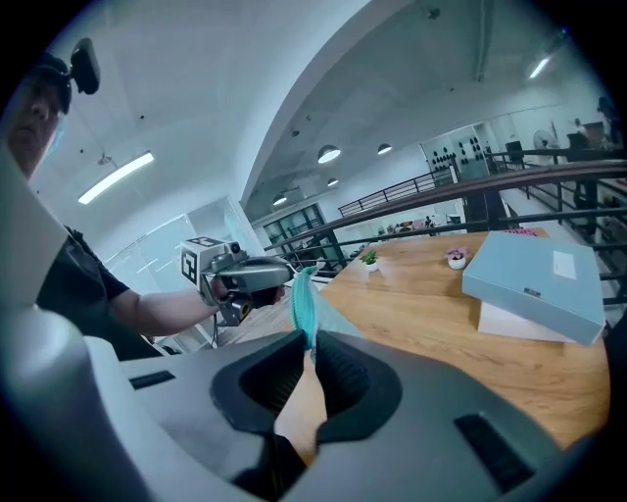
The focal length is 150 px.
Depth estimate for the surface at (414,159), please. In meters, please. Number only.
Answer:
4.232
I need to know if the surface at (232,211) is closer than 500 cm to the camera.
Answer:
Yes.
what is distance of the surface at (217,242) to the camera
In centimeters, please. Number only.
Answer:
23.5
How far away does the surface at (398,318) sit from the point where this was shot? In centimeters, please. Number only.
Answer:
37.9
